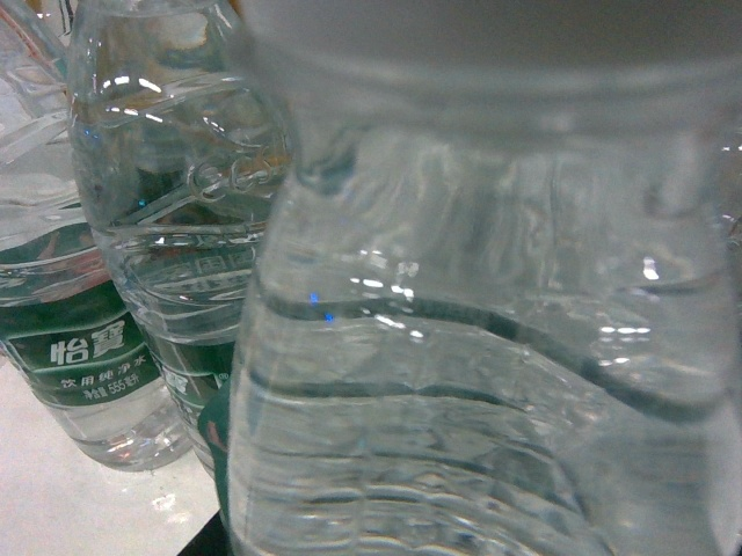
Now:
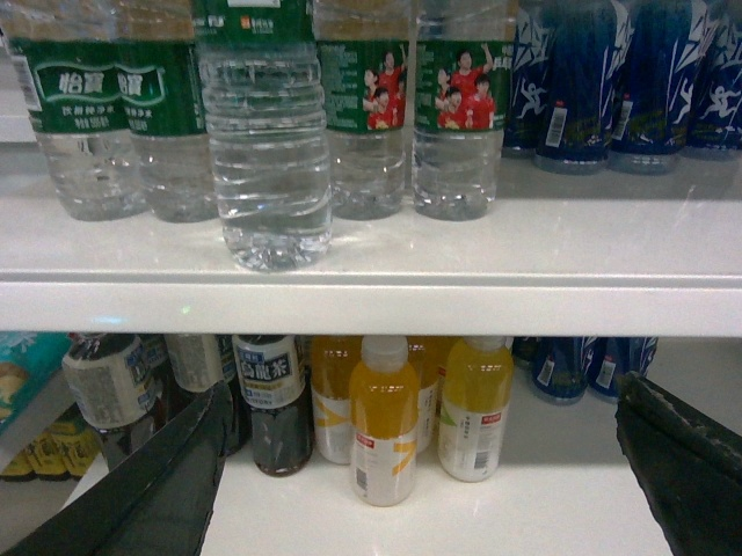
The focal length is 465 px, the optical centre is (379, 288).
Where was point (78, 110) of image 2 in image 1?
[86, 380]
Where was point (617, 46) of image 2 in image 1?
out of view
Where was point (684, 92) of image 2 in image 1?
out of view
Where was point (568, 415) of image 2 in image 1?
out of view
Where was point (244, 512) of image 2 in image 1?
out of view
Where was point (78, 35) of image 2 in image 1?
[73, 284]
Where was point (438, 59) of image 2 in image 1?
out of view
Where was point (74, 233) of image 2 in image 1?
[99, 515]
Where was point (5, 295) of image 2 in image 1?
out of view
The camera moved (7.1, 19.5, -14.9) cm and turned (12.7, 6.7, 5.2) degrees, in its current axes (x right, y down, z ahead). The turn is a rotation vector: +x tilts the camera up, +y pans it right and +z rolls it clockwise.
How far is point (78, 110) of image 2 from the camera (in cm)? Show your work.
In image 1: (86, 380)
Lens distortion: small
Without the rotation = (86, 380) rotated by (-12.7, -6.7, -5.2) degrees = (-10, 543)
Disparity in y = 543 - 110 = 433 px
Pixels from centre = 543 - 288 = 255 px
Depth = (focal length * move down - pixels from centre * move ahead) / disparity = (465 * 19.5 - 255 * (-14.9)) / 433 = (9067.5 - (-3799.5)) / 433 = 12867 / 433 = 29.7 cm
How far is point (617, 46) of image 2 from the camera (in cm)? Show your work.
In image 1: out of view, so can't triangulate
Depth ~ 39.8 cm
